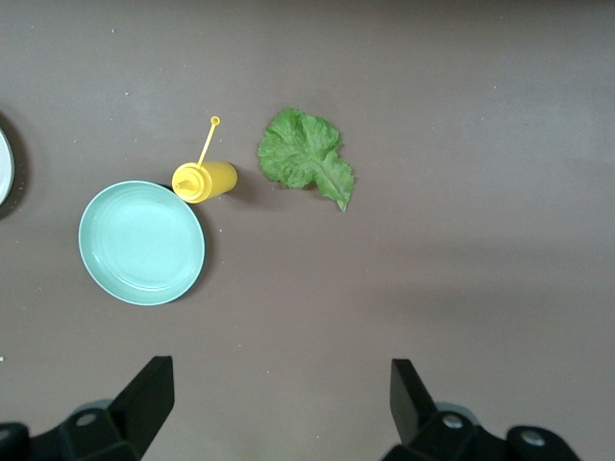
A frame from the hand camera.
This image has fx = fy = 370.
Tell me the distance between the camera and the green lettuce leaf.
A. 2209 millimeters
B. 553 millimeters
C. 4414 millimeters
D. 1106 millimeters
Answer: B
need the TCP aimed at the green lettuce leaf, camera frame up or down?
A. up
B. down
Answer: A
